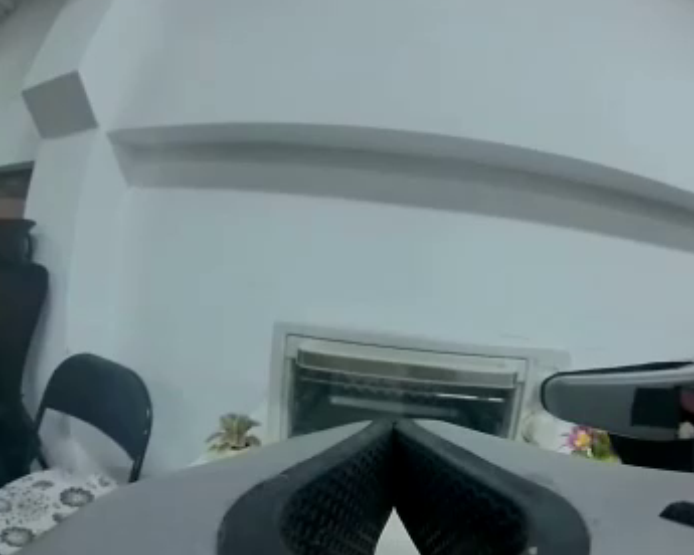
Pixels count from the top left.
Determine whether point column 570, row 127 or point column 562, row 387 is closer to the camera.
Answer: point column 562, row 387
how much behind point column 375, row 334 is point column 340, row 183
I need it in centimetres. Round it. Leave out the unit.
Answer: 49
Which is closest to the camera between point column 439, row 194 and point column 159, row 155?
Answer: point column 439, row 194
